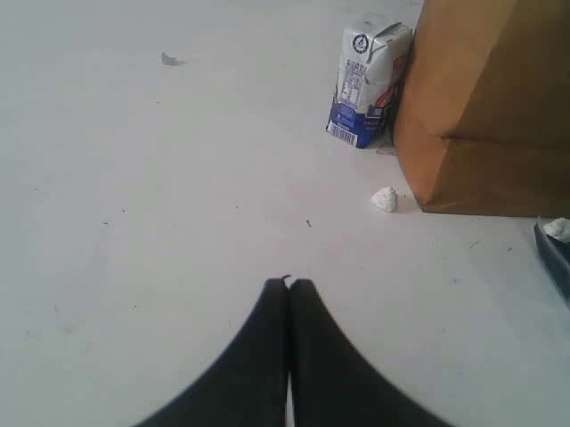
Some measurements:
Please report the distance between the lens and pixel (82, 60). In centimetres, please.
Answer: 47.6 centimetres
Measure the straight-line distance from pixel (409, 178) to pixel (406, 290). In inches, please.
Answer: 4.2 inches
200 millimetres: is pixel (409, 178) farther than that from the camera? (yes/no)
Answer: yes
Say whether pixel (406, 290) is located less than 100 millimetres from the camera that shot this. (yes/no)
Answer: no
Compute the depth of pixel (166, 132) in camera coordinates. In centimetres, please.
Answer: 39.4 centimetres
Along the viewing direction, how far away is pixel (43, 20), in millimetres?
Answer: 542 millimetres
